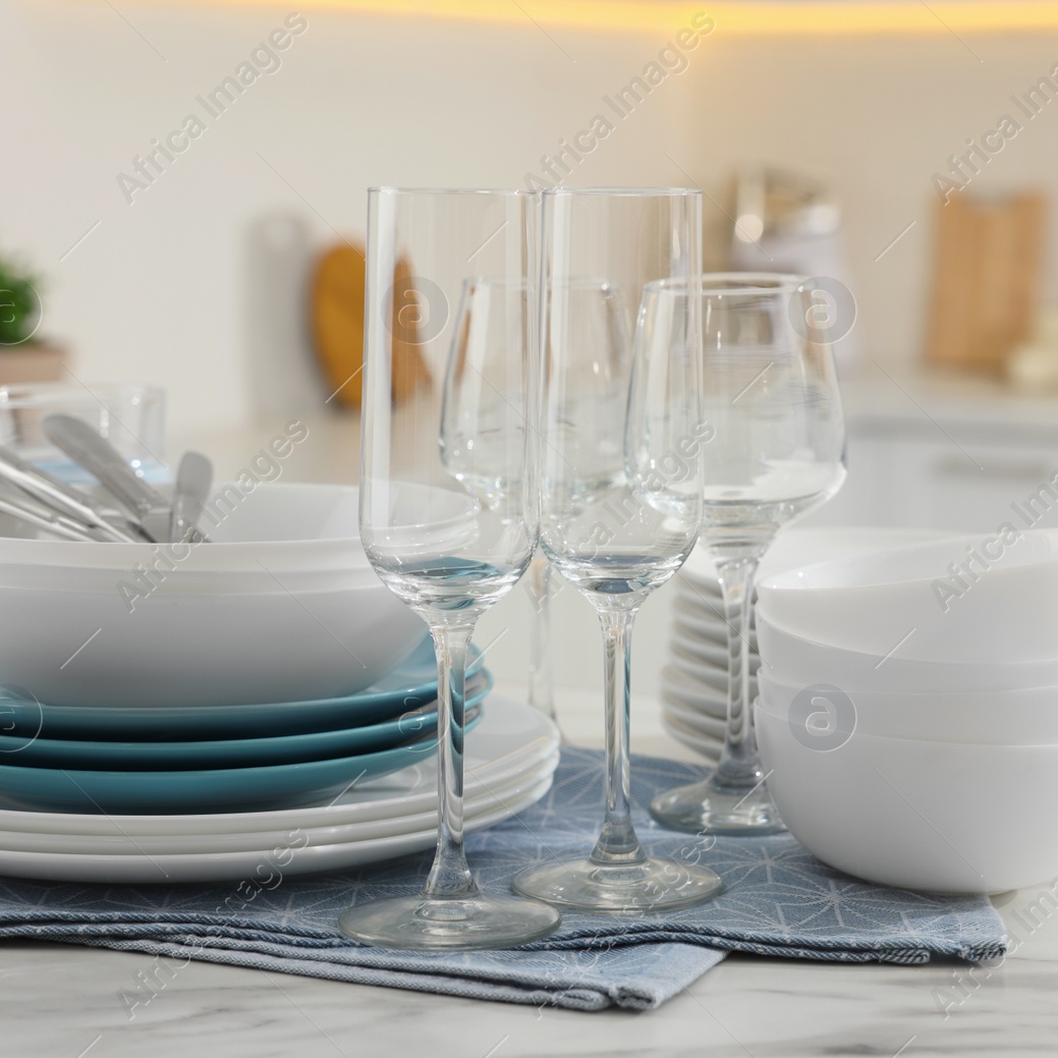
[request] Q: distance between the teal plate at [167, 748] and the cutlery at [18, 474] (inches)? Just the number.
[reply] 5.7
[request] I'm wondering how far point [1046, 671] is from the champagne flute at [450, 488]. (in inches) Just the number.
[reply] 8.1
[request] At what distance from the camera does the teal plate at [167, 748] appear (inches)? Just the number.
[reply] 33.9
[request] Tell me the distance between point [615, 365] and point [410, 525]. (in inches) Just the number.
[reply] 3.7
[request] Say the depth of the champagne flute at [450, 488]. (in inches) Just the number.
[reply] 31.3
[request] What's the distance to the cutlery at [18, 474] from the camera position (inches)? Just the number.
[reply] 37.3
